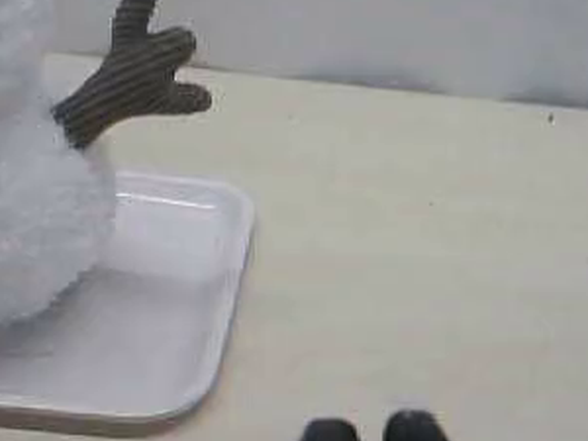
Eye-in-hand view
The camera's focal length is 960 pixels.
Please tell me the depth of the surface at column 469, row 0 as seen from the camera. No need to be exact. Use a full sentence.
Along the camera's viewing axis, the surface at column 469, row 0 is 0.67 m out.
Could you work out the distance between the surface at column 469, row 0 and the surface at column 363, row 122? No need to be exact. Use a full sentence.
In the real scene, the surface at column 469, row 0 and the surface at column 363, row 122 are separated by 0.11 m, point to point.
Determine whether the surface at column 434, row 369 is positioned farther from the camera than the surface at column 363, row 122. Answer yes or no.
No.
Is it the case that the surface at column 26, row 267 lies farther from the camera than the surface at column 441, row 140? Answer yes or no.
No.
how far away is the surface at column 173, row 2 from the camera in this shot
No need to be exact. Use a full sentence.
The z-distance from the camera to the surface at column 173, row 2 is 0.69 m.
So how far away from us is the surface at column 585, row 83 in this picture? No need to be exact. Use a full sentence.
In this image, the depth of the surface at column 585, row 83 is roughly 0.70 m.
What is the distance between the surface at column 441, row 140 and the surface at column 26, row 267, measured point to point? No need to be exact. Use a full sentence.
The actual distance between the surface at column 441, row 140 and the surface at column 26, row 267 is close to 0.33 m.
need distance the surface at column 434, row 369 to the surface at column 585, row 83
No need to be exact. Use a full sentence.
distance from the surface at column 434, row 369 to the surface at column 585, row 83 is roughly 0.34 m
